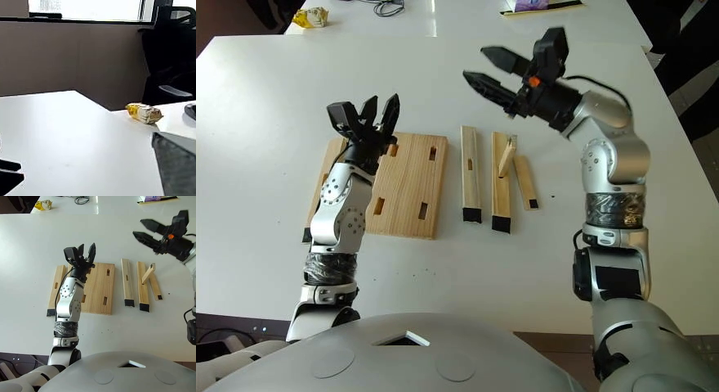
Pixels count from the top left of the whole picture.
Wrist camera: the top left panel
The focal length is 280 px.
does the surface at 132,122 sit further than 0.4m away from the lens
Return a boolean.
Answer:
True
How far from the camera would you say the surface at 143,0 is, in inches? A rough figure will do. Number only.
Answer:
81
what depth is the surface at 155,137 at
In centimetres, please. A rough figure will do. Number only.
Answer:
11
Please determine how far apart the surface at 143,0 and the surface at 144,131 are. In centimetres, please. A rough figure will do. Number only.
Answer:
154
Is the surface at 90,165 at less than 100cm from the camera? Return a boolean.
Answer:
True
